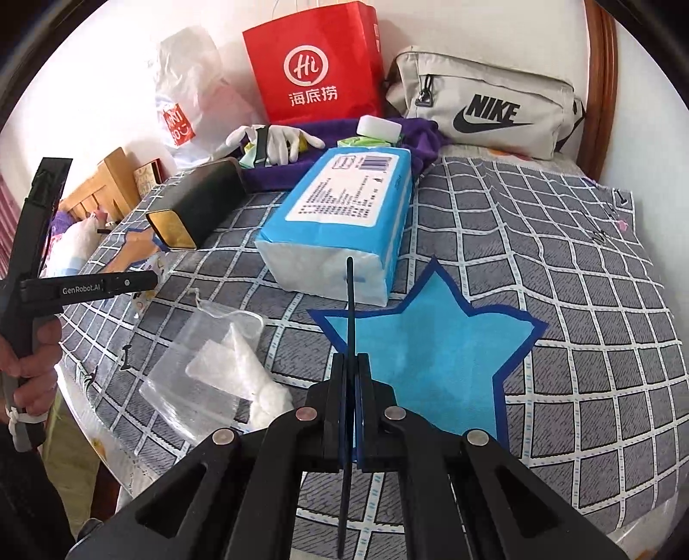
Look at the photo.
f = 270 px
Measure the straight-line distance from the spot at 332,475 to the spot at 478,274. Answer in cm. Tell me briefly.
Taking depth into account, the spot at 332,475 and the spot at 478,274 are 17.5 cm apart.
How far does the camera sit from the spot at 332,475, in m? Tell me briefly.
The spot at 332,475 appears at a camera distance of 0.118 m.
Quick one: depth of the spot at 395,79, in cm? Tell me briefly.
The distance between the lens and the spot at 395,79 is 37.9 cm.
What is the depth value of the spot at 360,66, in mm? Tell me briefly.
The range from the camera to the spot at 360,66 is 326 mm.
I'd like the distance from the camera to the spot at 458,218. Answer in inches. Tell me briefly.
Measured from the camera, the spot at 458,218 is 9.4 in away.
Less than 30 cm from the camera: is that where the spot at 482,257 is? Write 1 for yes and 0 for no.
1
